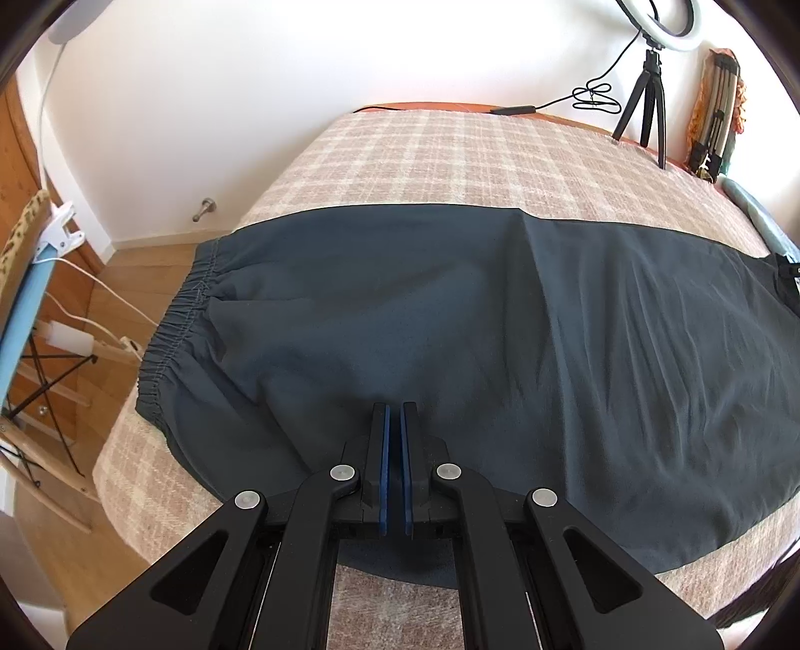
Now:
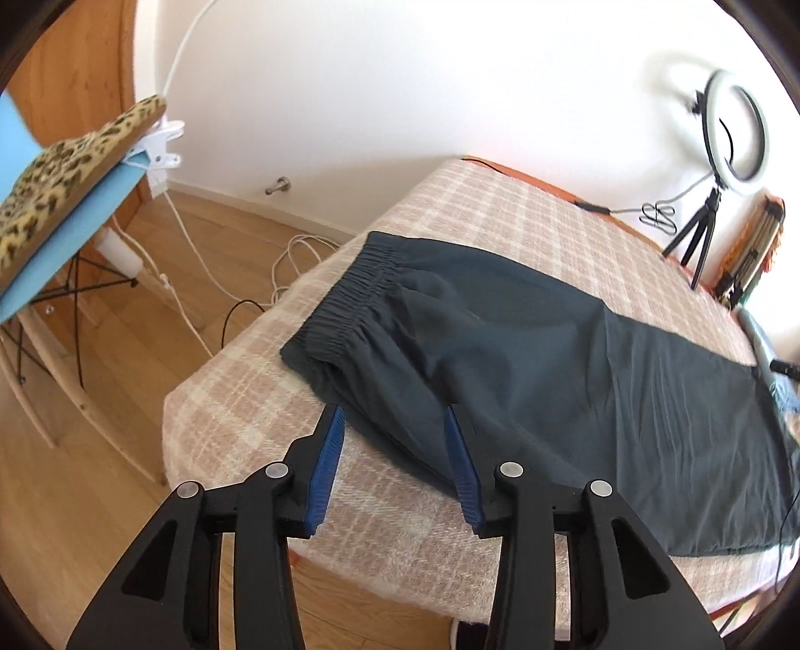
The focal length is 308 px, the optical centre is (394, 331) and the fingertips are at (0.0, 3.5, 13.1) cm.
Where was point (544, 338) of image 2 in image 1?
[420, 296]
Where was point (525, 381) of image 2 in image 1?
[385, 376]
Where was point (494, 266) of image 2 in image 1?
[342, 222]
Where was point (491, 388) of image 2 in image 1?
[328, 399]
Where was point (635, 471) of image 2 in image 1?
[606, 465]
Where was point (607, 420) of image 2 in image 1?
[544, 398]
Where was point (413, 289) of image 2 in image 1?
[226, 299]
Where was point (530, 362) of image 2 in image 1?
[393, 345]
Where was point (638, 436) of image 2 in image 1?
[606, 405]
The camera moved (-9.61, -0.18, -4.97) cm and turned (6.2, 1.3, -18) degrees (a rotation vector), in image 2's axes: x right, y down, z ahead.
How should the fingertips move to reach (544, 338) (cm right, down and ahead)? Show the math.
Same point in image 1: (420, 296)
Lens distortion: too large to triangulate
Estimated depth ≈ 20.3 cm
Right of the camera ≈ 10.8 cm
Down from the camera ≈ 0.5 cm
From the fingertips = (right, down, depth) - fingertips = (10.8, 0.5, 20.3) - (0.0, 3.5, 13.1) = (10.8, -3.0, 7.2) cm
Would closing now pinch that exact spot? no
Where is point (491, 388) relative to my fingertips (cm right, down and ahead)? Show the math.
Same point in image 1: (328, 399)
Lens distortion: small
Corrected for the turn = (328, 399) rotated by (-6.2, -1.3, 18) degrees = (295, 409)
Disparity in x = 295 - 491 = -196 px
Pixels from centre = 295 - 394 = -99 px
Depth = (focal length · move right - pixels from centre · move ahead) / disparity = (308 · (-9.61) - (-99) · (-4.97)) / (-196) = (-2959.88 - 492.03) / (-196) = -3451.91 / (-196) = 17.6 cm
Right of the camera ≈ 5.8 cm
Down from the camera ≈ 3.4 cm
From the fingertips = (right, down, depth) - fingertips = (5.8, 3.4, 17.6) - (0.0, 3.5, 13.1) = (5.8, -0.1, 4.5) cm
Would closing now pinch that exact spot? no
